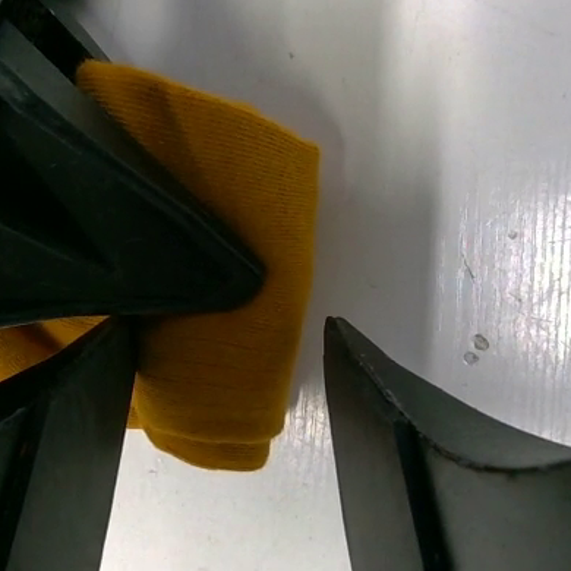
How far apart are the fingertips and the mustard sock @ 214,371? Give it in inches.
Roughly 0.5 inches.

